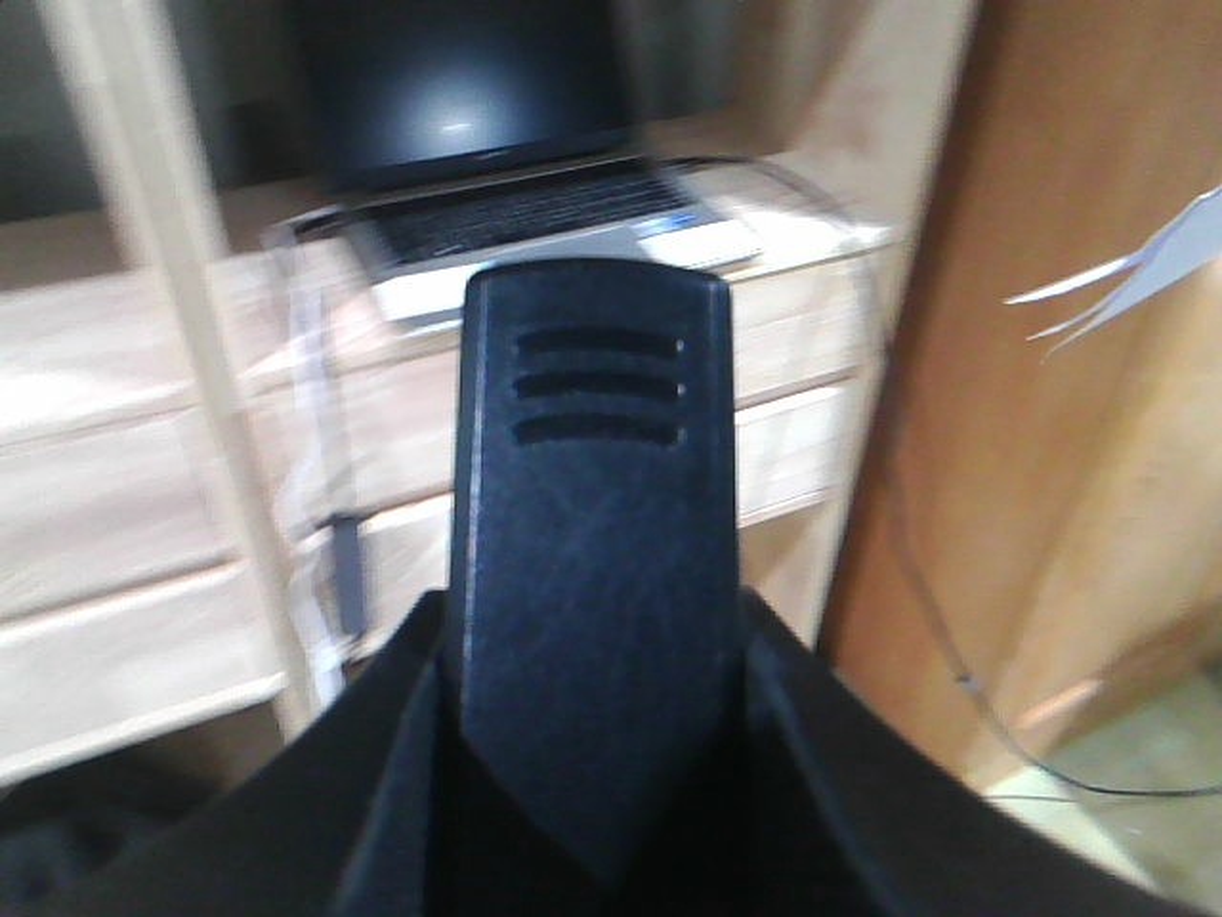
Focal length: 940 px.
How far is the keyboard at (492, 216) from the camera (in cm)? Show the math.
Actual size ≈ 25.3 cm
Edge pixels: (382, 236), (668, 185)
Apparent size = √((668 - 382)² + (236 - 185)²) = 291 px
Depth = focal length × actual size / apparent size = 940 × 25.3 / 291 = 81.7 cm
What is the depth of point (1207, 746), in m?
1.316
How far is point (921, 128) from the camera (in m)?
0.760
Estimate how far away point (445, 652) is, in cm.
9.2
